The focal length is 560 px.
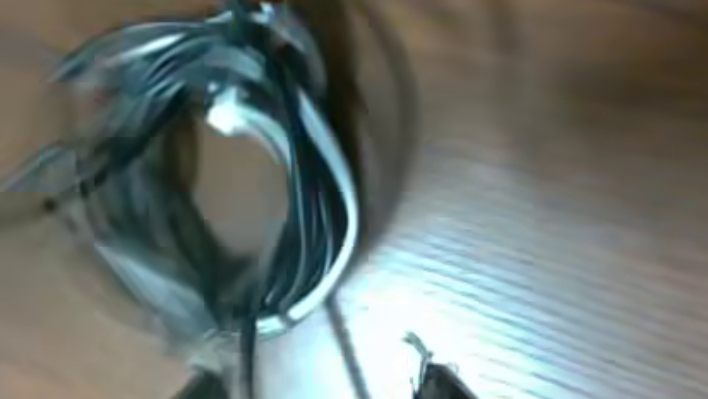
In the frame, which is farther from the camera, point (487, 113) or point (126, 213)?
point (126, 213)

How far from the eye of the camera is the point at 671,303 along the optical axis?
0.486 feet

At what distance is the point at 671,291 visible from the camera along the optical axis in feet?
0.485

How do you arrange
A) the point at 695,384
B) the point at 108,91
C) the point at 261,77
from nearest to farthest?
the point at 695,384
the point at 261,77
the point at 108,91

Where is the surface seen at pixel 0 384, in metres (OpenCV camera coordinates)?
(-0.185, 0.097, 0.271)

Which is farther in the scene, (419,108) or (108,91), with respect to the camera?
(108,91)

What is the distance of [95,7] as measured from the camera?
0.696 feet

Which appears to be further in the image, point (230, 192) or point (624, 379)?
point (230, 192)

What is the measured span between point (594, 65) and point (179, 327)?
17.0 cm

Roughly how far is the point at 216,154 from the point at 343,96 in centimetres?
5.2

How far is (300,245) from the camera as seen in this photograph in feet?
0.584

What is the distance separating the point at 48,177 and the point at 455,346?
185 millimetres

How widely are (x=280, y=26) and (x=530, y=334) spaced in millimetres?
122

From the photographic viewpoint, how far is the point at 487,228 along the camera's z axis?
0.164 metres

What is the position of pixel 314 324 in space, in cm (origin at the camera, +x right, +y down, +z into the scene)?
(-1.4, 4.3, 19.1)

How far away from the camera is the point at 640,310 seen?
15.1 centimetres

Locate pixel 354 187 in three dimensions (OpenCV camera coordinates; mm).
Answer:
(0, -4, 177)

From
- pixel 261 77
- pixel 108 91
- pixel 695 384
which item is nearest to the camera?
pixel 695 384

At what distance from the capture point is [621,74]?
14.6cm

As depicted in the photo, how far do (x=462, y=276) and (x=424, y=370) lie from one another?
34 mm

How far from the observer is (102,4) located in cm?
21.1

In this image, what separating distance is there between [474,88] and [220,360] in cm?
13.6

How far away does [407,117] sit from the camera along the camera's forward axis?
169 mm
